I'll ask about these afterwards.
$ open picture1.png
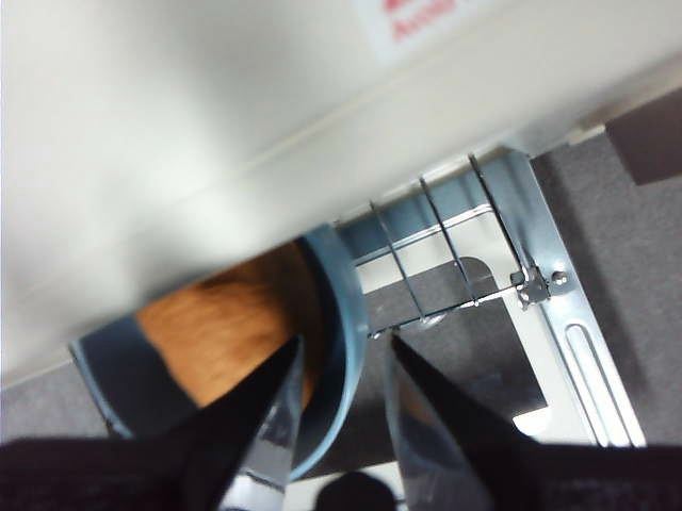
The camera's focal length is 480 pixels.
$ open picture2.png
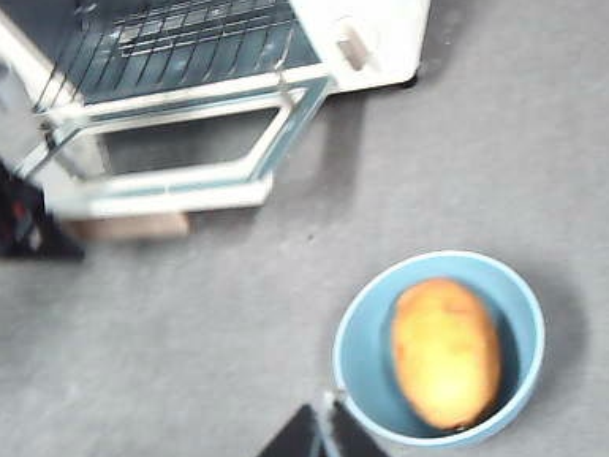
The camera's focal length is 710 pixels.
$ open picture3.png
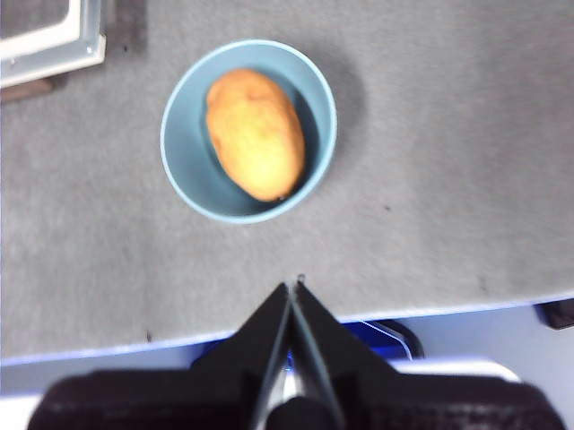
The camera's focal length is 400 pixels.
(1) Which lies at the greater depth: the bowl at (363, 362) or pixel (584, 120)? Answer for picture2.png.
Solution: pixel (584, 120)
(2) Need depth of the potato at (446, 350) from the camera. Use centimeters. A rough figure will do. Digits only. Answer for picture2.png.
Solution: 38
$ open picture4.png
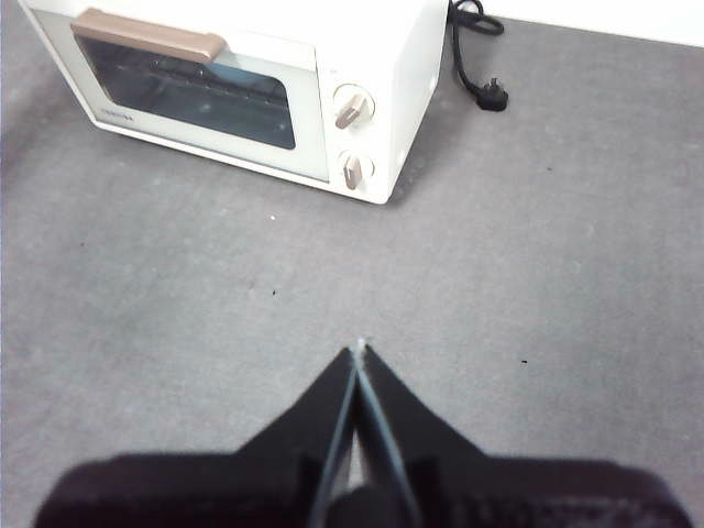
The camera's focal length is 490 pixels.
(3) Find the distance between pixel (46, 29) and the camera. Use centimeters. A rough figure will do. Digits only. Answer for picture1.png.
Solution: 7
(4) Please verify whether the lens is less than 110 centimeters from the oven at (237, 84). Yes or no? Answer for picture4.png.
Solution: yes
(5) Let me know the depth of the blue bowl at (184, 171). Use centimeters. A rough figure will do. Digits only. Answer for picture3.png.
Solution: 28
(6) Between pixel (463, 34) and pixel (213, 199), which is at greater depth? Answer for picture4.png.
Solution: pixel (463, 34)
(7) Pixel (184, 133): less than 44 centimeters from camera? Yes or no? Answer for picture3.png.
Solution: yes
